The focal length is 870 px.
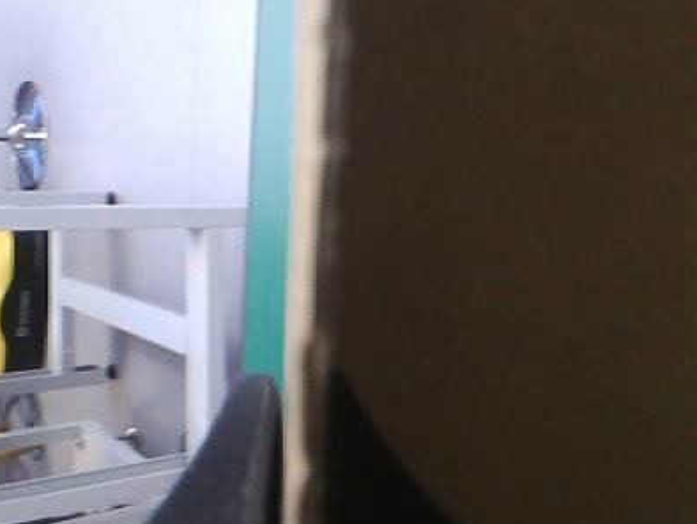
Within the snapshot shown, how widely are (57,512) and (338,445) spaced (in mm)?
1825

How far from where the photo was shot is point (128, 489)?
6.258ft

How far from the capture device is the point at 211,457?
0.306 feet

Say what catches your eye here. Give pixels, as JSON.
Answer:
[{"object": "box", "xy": [572, 179]}]

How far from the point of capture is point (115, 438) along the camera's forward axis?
273.0 cm

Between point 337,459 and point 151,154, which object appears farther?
point 151,154

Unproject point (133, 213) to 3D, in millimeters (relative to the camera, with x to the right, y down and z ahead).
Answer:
(-448, -101, 1795)

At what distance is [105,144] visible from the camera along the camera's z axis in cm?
267.7

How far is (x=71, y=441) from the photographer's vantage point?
269.5cm

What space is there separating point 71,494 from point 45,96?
1.77 meters

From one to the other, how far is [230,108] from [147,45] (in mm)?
515

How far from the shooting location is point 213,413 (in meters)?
1.97

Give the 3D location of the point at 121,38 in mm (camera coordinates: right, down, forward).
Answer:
(-686, -678, 2573)

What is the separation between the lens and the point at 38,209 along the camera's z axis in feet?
5.37

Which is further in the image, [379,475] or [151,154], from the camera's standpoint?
[151,154]

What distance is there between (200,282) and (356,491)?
1.87 metres

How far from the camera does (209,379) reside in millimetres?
1942
